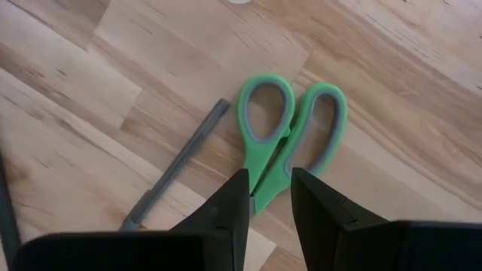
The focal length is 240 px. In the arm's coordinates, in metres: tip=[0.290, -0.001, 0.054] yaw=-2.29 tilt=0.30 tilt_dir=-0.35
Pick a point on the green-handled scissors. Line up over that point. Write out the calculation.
Green-handled scissors: at (266, 187)
Going straight down, the gripper lands at: (269, 156)
Gap right in the picture ≈ -0.001 m
Gap up in the picture ≈ -0.023 m
Picture right, in the arm's axes = (cos(yaw), sin(yaw)) = (cos(-2.29), sin(-2.29)) = (-0.659, -0.752)
Picture up, in the arm's axes = (-sin(yaw), cos(yaw)) = (0.752, -0.659)
Move = gap right · picture right + gap up · picture up = -0.001 · (-0.659, -0.752) + (-0.023) · (0.752, -0.659) = (-0.017, 0.016) m
Goal = tip + move = (0.290, -0.001) + (-0.017, 0.016) = (0.273, 0.015) m
Distance to move = √((-0.017)² + 0.016²) = 0.023 m
Lined up to begin with (within 0.02 m)? 0.023 ≥ 0.02, so no
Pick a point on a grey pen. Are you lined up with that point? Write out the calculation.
Grey pen: at (149, 198)
Going straight down, the gripper lands at: (269, 156)
Gap right in the picture ≈ -0.089 m
Gap up in the picture ≈ -0.034 m
Picture right, in the arm's axes = (cos(yaw), sin(yaw)) = (cos(-2.29), sin(-2.29)) = (-0.659, -0.752)
Picture up, in the arm's axes = (-sin(yaw), cos(yaw)) = (0.752, -0.659)
Move = gap right · picture right + gap up · picture up = -0.089 · (-0.659, -0.752) + (-0.034) · (0.752, -0.659) = (0.033, 0.089) m
Goal = tip + move = (0.290, -0.001) + (0.033, 0.089) = (0.323, 0.088) m
Distance to move = √(0.033² + 0.089²) = 0.095 m
Lined up (within 0.02 m)? 0.095 ≥ 0.02, so no
